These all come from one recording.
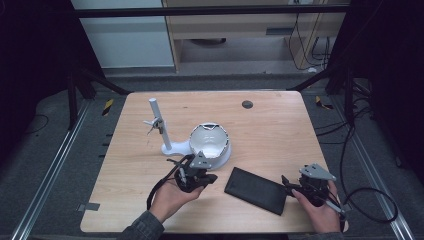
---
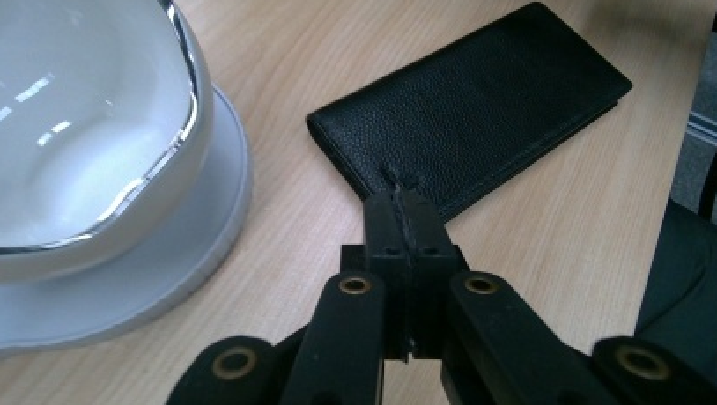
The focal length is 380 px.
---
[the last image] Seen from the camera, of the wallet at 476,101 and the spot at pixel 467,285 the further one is the wallet at 476,101.
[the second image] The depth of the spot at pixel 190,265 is 177mm.
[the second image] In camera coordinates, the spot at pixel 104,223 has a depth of 125mm.
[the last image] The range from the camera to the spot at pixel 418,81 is 226mm.
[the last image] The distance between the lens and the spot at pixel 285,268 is 192mm.
